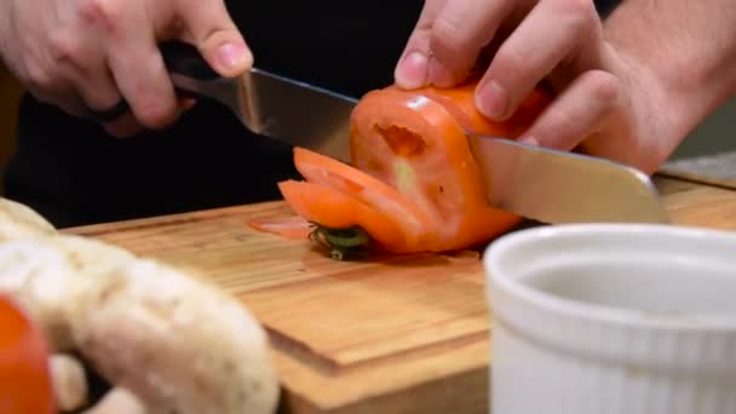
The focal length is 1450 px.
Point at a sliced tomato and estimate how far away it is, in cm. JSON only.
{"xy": [408, 172], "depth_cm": 59.8}
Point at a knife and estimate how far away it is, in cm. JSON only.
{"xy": [495, 157], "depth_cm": 57.8}
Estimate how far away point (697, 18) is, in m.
0.719
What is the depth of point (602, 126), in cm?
61.5
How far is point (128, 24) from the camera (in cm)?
60.7
